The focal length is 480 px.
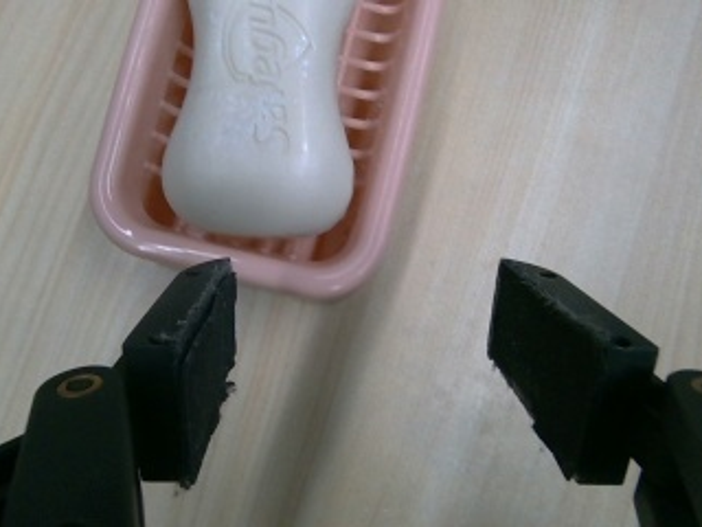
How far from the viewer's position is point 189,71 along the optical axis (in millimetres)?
150

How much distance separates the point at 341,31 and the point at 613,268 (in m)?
0.120

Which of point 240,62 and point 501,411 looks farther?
point 501,411

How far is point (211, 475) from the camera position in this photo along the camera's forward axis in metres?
0.155

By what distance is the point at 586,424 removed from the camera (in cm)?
7.4

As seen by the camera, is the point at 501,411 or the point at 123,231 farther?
the point at 501,411

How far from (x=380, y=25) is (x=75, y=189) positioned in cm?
11.7

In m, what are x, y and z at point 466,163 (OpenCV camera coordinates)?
(0.040, -0.035, 0.168)

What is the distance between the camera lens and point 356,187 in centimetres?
14.0

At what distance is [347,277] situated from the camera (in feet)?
0.423

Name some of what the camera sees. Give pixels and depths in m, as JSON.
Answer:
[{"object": "soap dish", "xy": [126, 207], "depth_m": 0.130}]

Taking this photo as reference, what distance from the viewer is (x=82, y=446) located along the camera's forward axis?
0.053 m

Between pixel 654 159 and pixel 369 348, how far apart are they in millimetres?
120

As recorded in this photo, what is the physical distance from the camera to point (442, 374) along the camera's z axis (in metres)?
0.163

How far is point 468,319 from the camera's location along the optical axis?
0.164 m

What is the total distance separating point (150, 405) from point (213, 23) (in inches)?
3.80

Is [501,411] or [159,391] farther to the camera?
[501,411]

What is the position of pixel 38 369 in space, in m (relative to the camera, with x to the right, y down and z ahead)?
(-0.106, 0.036, 0.154)
